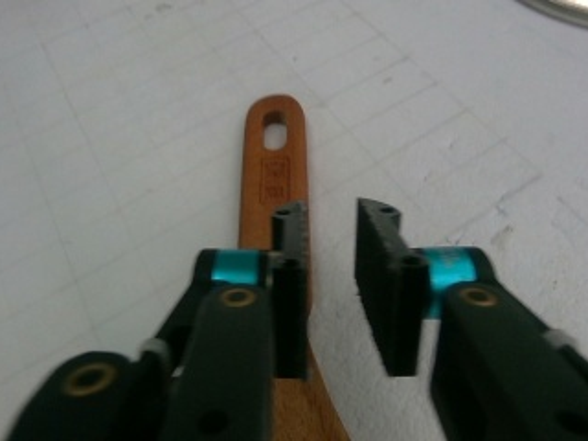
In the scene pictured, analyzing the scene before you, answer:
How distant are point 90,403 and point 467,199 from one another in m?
0.136

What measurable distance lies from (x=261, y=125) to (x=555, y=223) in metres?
0.114

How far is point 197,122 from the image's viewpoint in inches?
6.80

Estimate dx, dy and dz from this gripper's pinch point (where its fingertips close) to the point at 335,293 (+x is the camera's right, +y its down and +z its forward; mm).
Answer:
(6, 18, 22)

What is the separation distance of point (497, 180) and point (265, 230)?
0.299ft

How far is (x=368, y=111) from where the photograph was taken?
6.70 inches

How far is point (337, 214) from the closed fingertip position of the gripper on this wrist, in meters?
0.038

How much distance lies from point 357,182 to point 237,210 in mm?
47

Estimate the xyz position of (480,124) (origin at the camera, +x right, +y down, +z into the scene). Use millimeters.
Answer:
(76, -40, 164)

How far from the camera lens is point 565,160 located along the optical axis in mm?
153

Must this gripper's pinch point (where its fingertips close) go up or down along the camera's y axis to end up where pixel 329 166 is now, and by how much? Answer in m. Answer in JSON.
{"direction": "up", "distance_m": 0.028}

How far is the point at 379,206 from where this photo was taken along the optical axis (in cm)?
9.7

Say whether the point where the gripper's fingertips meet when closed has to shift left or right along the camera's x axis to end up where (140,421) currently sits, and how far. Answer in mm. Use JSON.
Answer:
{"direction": "left", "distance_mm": 29}

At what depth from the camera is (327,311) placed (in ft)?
0.432

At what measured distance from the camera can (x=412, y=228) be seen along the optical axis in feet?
0.471

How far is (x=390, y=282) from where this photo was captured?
0.245ft

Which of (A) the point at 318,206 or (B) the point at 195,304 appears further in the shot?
(A) the point at 318,206

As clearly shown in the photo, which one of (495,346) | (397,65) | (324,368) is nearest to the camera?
(495,346)

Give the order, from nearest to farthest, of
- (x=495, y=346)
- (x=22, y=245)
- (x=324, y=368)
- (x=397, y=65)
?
1. (x=495, y=346)
2. (x=324, y=368)
3. (x=22, y=245)
4. (x=397, y=65)

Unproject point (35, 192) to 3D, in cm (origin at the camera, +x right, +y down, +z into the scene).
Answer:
(-10.5, -1.2, 16.1)

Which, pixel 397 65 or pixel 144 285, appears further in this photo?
pixel 397 65

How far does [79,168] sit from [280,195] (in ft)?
0.290

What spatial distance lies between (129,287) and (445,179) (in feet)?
0.402

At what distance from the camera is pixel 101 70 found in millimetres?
192

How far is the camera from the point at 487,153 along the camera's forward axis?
157 millimetres

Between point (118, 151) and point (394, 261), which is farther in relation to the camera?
point (118, 151)

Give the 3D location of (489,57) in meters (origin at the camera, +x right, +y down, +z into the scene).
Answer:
(0.089, -0.074, 0.181)
